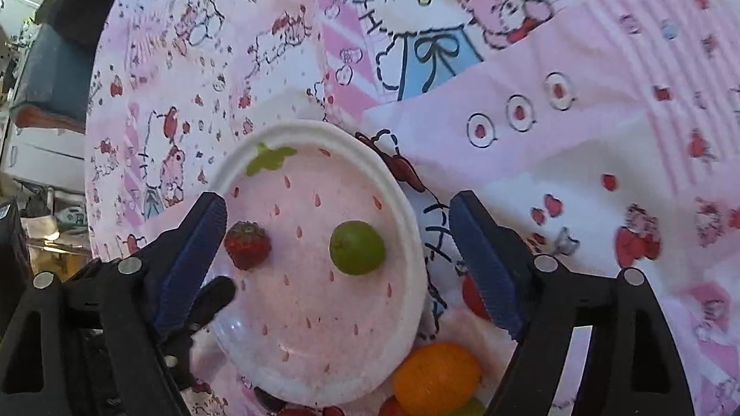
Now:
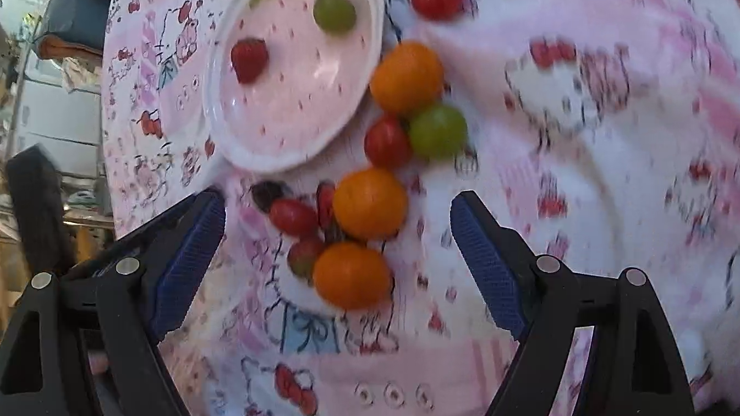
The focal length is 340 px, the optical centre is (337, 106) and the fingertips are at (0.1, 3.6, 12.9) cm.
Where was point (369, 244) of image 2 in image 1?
out of view
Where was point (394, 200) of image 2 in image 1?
out of view
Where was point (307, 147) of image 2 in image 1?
[315, 386]
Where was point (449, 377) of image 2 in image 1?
out of view
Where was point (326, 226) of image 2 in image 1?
out of view
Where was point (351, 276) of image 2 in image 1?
out of view
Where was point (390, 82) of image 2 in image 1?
[414, 391]
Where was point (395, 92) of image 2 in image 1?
[418, 403]
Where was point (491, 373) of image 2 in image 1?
out of view
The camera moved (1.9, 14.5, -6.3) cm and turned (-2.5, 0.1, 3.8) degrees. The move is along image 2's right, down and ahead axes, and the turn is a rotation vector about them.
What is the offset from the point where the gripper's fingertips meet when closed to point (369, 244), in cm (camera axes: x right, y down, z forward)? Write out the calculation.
Match in image 1: out of view, so can't triangulate
Estimated depth ≈ 19.8 cm
Right of the camera ≈ 2.0 cm
Down from the camera ≈ 8.5 cm
From the fingertips = (right, down, depth) - fingertips = (2.0, 8.5, 19.8) - (0.1, 3.6, 12.9) = (1.9, 4.9, 6.9) cm
Between the fingers? no
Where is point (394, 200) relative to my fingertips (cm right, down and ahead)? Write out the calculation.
Match in image 1: out of view, so can't triangulate
Estimated depth ≈ 17.9 cm
Right of the camera ≈ 3.1 cm
Down from the camera ≈ 5.1 cm
From the fingertips = (right, down, depth) - fingertips = (3.1, 5.1, 17.9) - (0.1, 3.6, 12.9) = (3.0, 1.5, 5.0) cm
Between the fingers? no
